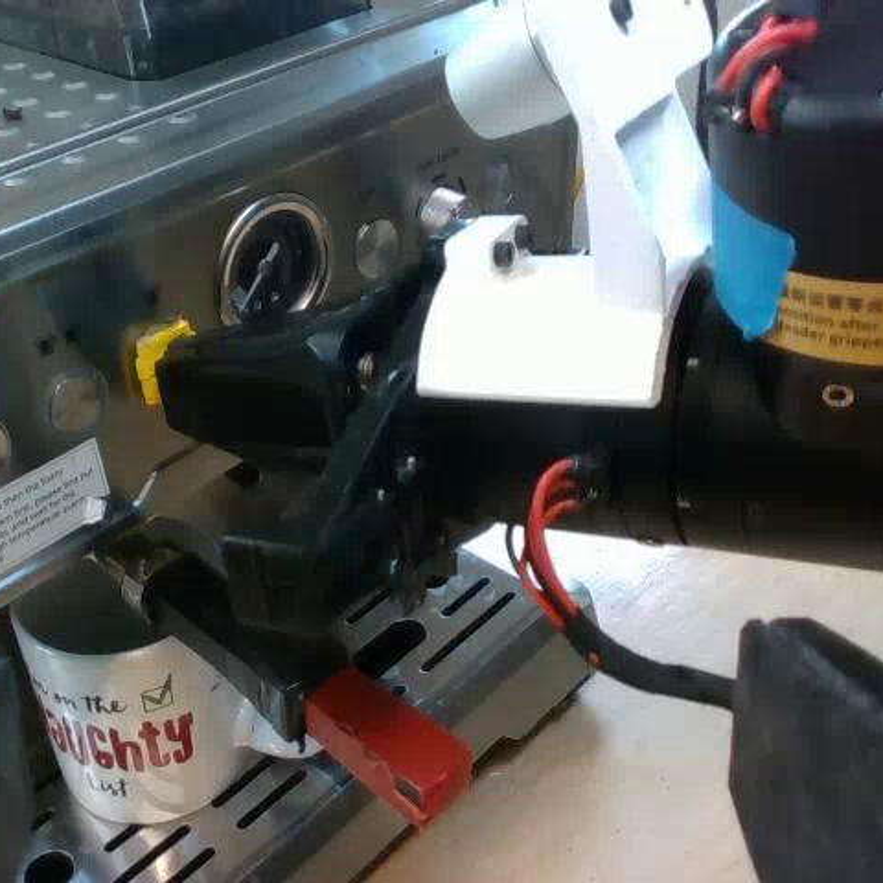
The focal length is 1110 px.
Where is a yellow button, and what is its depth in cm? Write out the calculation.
Position in the image: (157, 352)
Endpoints: (138, 389), (173, 320)
Size in the image = √((173 - 138)² + (389 - 320)²) = 77 px
Actual size ≈ 2.2 cm
Depth = focal length × actual size / size in the image = 1110 × 2.2 / 77 = 31.7 cm
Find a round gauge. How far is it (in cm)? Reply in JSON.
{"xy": [273, 258], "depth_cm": 33.0}
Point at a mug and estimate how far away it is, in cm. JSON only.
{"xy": [120, 736], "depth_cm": 41.5}
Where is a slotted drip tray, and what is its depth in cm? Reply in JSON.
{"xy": [295, 793], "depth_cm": 45.7}
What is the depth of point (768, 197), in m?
0.192
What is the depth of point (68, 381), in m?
0.290
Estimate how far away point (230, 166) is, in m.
0.307
